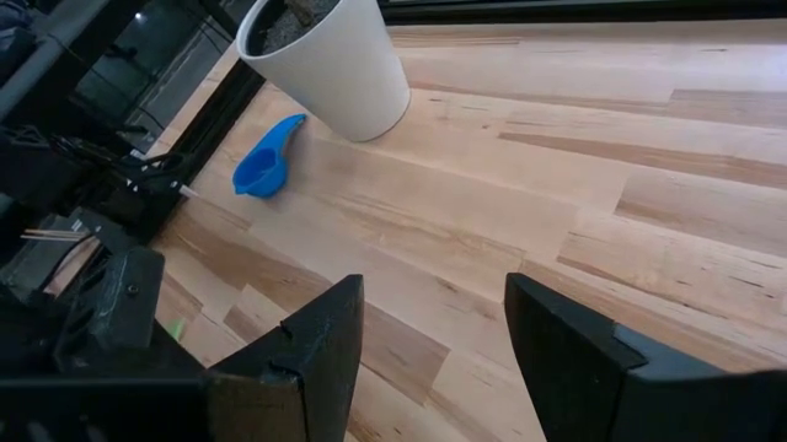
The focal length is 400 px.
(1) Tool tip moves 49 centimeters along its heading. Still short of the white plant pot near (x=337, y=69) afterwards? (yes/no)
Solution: No
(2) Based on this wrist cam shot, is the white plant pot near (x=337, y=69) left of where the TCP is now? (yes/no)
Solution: Yes
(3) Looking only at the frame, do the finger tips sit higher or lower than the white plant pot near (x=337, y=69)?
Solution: Lower
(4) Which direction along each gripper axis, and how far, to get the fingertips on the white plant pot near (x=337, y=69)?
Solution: Left: 6.5 centimeters / up: 5.9 centimeters / forward: 26.8 centimeters
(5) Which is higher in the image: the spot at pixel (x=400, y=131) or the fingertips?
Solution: The spot at pixel (x=400, y=131)
